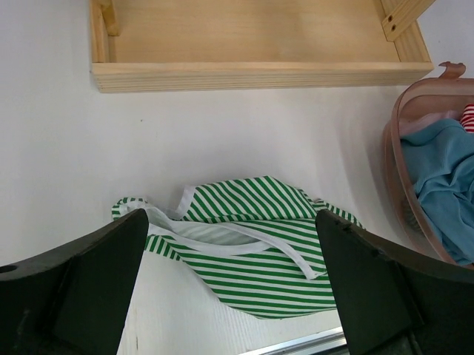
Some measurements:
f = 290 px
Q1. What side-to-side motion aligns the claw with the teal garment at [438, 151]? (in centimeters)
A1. Approximately 26.3 centimetres to the right.

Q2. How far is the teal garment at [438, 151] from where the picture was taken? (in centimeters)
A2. The teal garment at [438, 151] sits about 37.4 centimetres away.

